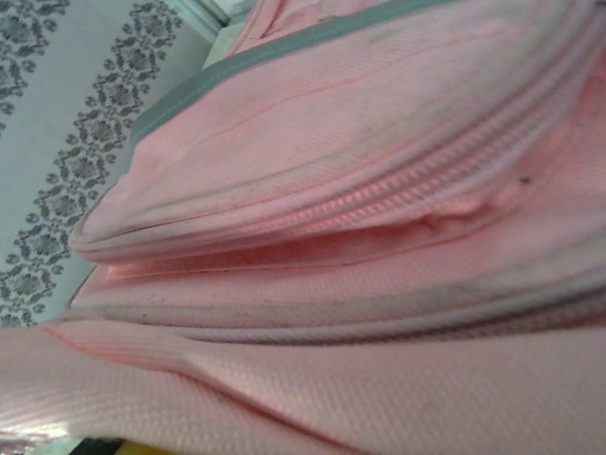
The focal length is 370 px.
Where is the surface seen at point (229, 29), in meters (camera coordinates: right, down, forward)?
(-0.109, -0.297, 0.546)

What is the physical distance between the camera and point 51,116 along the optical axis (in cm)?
49.2

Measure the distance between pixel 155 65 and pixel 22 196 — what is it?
268mm

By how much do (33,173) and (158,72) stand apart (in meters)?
0.233

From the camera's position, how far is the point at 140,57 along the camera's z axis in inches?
21.76

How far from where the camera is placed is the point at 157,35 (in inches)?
22.17

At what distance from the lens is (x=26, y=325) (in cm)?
52.0

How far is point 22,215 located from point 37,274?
85 millimetres

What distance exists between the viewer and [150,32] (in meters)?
0.555

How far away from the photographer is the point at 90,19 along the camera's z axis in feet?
1.639

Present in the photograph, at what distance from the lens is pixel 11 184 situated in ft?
1.566

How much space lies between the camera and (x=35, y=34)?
1.519ft

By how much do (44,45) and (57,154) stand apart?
137mm

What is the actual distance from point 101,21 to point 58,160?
201mm

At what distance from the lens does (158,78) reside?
1.892 feet

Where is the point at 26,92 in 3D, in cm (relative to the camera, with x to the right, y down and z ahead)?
(-35.2, -17.7, 46.8)

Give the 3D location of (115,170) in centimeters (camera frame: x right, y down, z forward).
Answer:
(-28.4, -9.3, 56.2)

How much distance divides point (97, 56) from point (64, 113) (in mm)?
92
